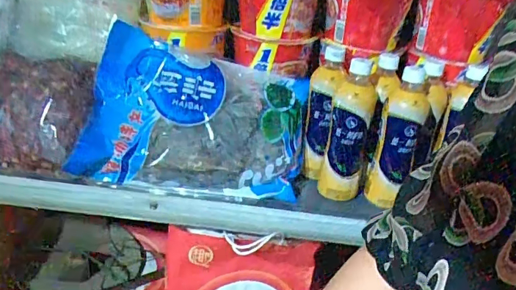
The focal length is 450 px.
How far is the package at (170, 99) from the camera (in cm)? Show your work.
Endpoints: (94, 97), (301, 163)
Actual size ~ 31.2 cm
Size in pixels = sqrt((301 - 94)**2 + (163 - 97)**2) = 217 px
Distance from the camera = focal length * actual size / size in pixels = 450 * 31.2 / 217 = 64.7 cm
